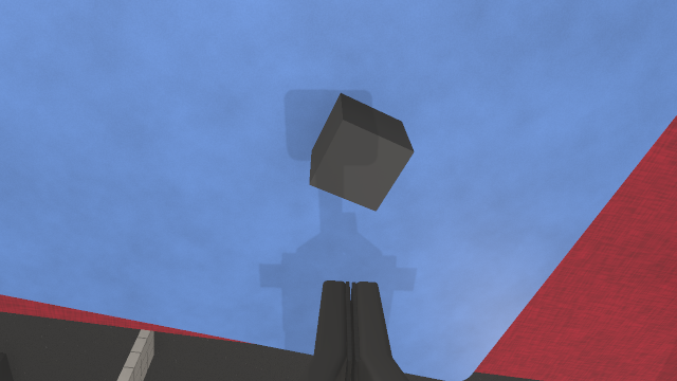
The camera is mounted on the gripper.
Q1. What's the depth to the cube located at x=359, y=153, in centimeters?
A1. 22.6 centimeters

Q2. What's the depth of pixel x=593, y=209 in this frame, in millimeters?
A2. 302 millimeters

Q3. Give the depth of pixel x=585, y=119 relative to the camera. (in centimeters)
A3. 26.6 centimeters

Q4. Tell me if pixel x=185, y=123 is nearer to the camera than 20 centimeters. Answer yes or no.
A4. No

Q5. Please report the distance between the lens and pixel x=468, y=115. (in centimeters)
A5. 26.3 centimeters

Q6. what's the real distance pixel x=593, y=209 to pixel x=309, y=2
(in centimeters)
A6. 24.3 centimeters

